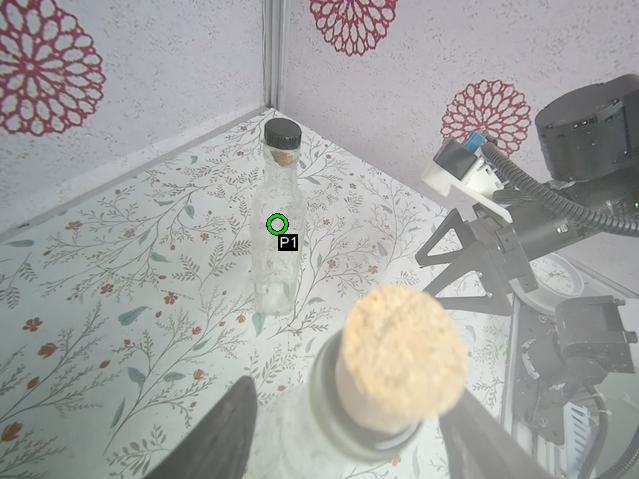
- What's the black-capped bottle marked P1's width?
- 50 mm.
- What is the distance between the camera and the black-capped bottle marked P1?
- 255 mm.
